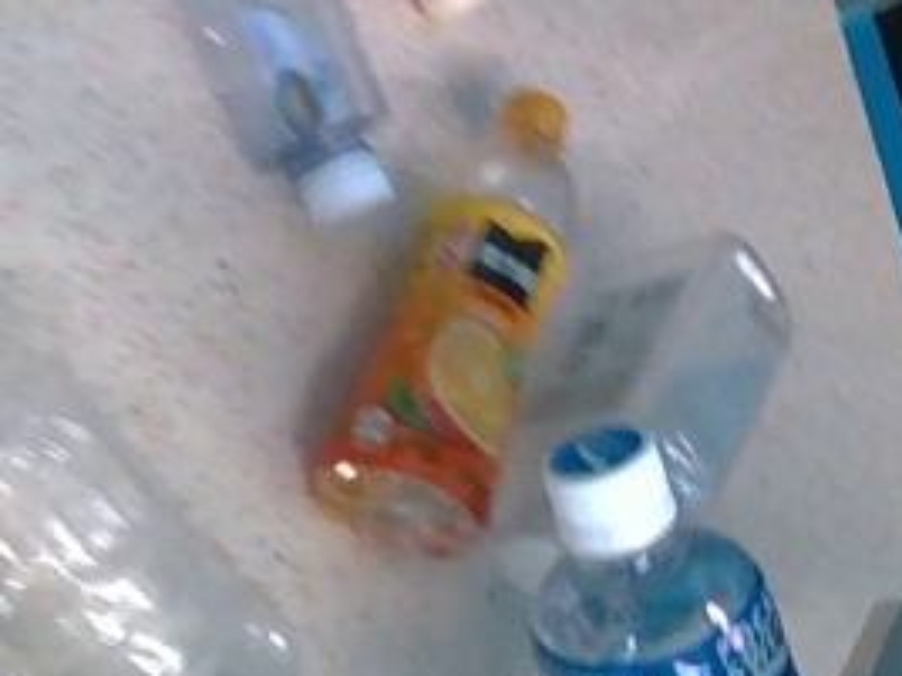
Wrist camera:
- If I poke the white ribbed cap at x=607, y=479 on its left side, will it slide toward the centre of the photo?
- no
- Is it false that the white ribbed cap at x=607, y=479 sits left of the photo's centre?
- yes
